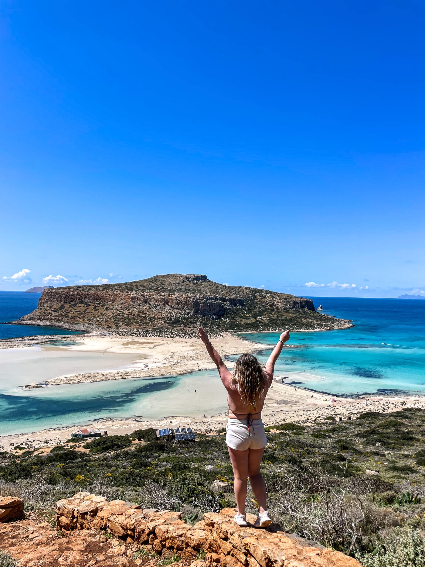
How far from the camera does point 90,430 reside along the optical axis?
1608 centimetres

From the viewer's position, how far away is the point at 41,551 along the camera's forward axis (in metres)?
3.68

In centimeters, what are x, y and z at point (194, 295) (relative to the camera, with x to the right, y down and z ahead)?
(-433, 282, 7362)

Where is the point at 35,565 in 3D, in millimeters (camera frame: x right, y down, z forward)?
(-1989, 3165, 3408)

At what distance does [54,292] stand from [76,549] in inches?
3183

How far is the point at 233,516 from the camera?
3389mm

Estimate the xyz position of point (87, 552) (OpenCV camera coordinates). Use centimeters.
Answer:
(-147, 316, 357)

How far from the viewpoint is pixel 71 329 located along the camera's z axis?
60.2 meters

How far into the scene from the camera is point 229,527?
298 centimetres

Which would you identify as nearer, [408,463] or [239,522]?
[239,522]

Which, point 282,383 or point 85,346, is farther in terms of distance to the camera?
point 85,346

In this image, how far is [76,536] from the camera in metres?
3.92

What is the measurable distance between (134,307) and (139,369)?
125ft

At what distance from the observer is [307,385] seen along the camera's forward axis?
27.3m

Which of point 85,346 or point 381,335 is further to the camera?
point 381,335

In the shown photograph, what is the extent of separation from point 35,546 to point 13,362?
35.4 m

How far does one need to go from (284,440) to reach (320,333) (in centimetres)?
5668

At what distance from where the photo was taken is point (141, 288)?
76.7m

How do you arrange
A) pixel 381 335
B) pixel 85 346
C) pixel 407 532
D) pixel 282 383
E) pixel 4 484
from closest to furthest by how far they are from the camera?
pixel 407 532, pixel 4 484, pixel 282 383, pixel 85 346, pixel 381 335

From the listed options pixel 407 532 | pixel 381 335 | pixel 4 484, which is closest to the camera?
pixel 407 532

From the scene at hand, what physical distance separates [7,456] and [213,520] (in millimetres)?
13179

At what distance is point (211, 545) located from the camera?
9.86 feet

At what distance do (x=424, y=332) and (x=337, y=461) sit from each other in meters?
71.9
